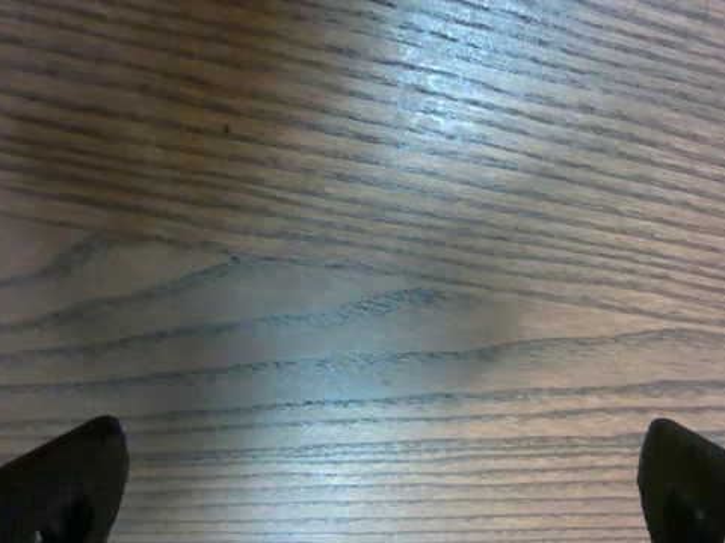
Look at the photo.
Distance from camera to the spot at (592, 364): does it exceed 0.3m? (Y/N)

N.

